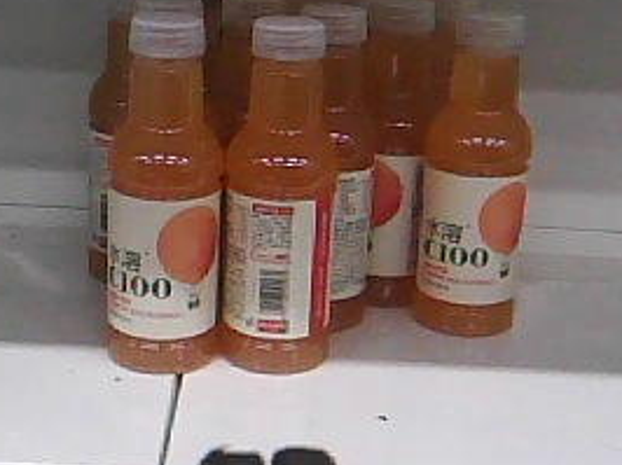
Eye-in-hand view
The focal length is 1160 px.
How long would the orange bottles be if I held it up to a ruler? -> about 20 centimetres
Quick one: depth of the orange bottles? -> about 62 centimetres
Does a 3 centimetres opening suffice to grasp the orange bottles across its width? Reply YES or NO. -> NO
